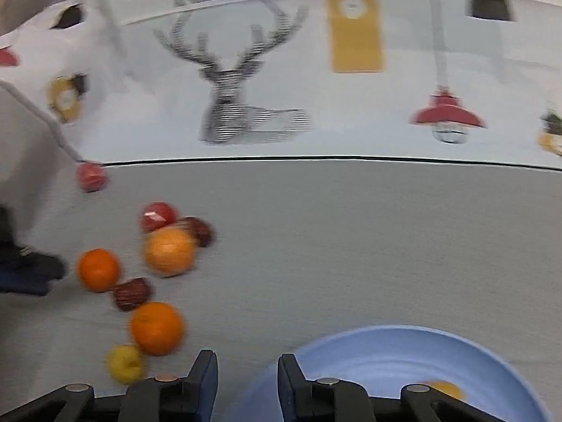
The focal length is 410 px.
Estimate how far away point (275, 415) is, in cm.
23.0
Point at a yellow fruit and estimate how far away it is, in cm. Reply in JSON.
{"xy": [125, 364], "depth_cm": 26.1}
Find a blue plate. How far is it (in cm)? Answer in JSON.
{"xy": [496, 365], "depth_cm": 20.2}
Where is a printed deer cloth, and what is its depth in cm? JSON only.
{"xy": [251, 81], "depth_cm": 45.4}
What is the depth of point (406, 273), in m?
0.29
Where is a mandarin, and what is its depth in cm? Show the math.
Location: (98, 269)
Opposite edges: (92, 250), (106, 292)
Size in the image = √((106 - 92)² + (292 - 250)²) = 44 px
True size ≈ 3.7 cm
Depth = focal length · true size / size in the image = 410 · 3.7 / 44 = 34.5 cm
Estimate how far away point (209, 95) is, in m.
0.47
